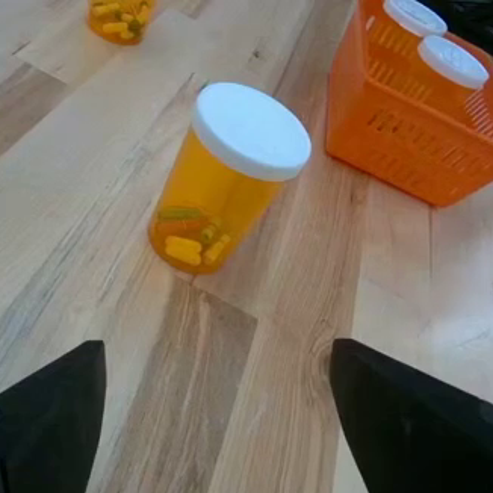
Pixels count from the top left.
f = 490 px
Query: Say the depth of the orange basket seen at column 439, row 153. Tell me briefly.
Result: 28.1 cm from the camera.
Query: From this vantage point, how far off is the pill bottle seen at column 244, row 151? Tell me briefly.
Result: Roughly 16.1 cm.
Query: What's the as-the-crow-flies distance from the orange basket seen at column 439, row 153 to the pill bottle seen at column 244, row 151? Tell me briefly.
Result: ~17.9 cm
